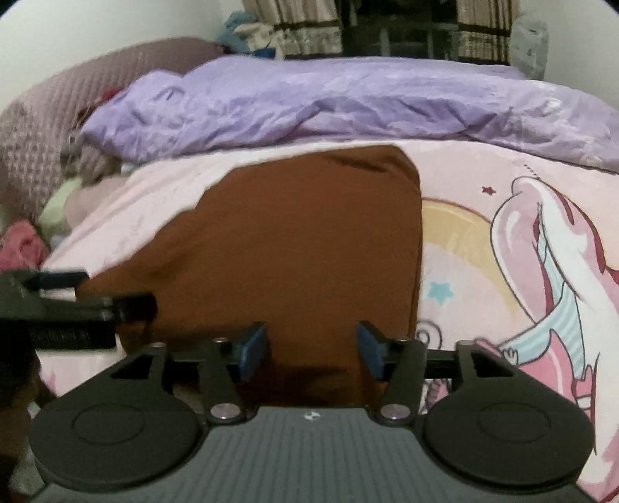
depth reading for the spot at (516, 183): 37.3 cm
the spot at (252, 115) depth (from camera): 61.7 cm
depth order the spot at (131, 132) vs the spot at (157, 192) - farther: The spot at (131, 132)
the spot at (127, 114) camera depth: 71.1 cm
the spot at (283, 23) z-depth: 168.0 cm
